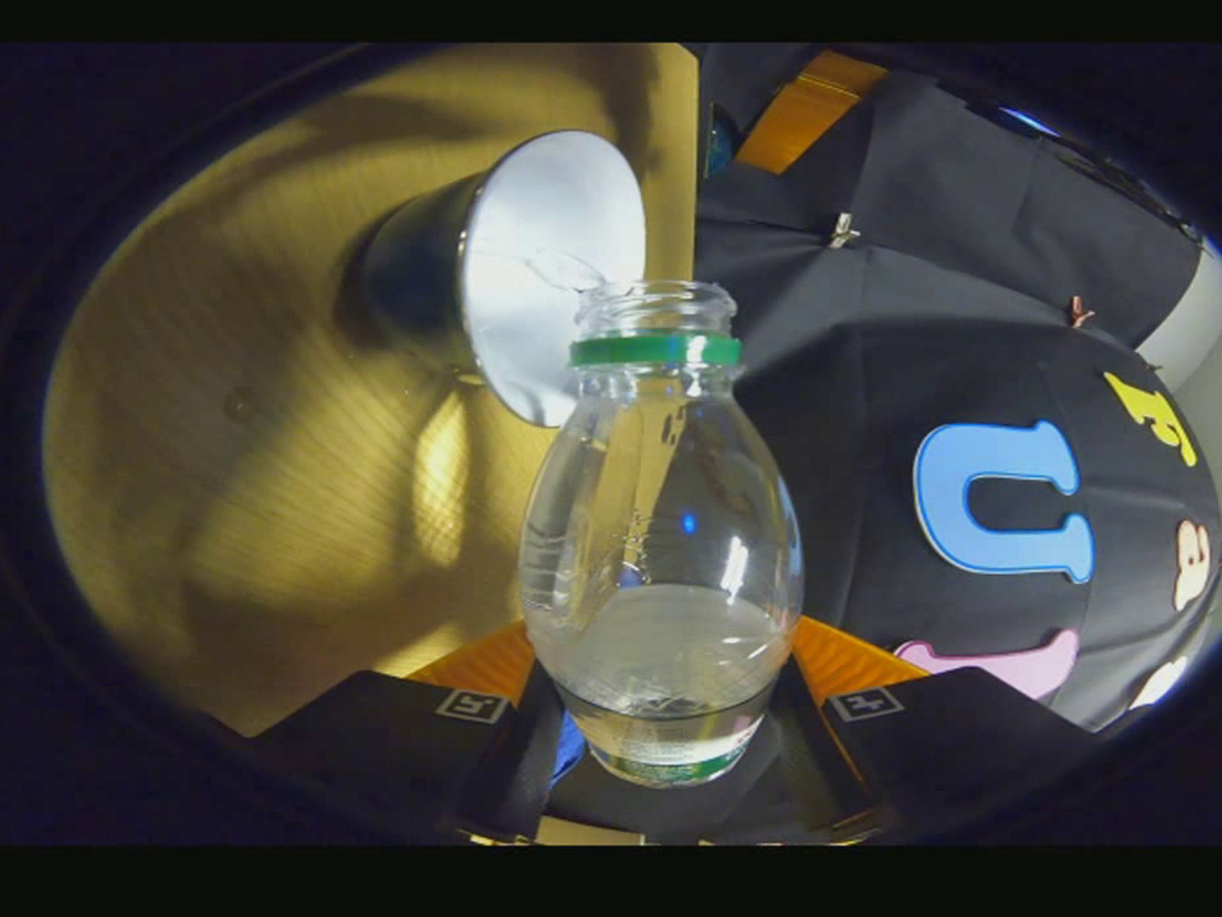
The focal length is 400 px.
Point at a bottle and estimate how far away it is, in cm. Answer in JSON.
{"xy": [658, 571], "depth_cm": 7.8}
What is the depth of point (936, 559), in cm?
42.3
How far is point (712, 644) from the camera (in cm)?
8.0
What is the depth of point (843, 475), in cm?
52.7
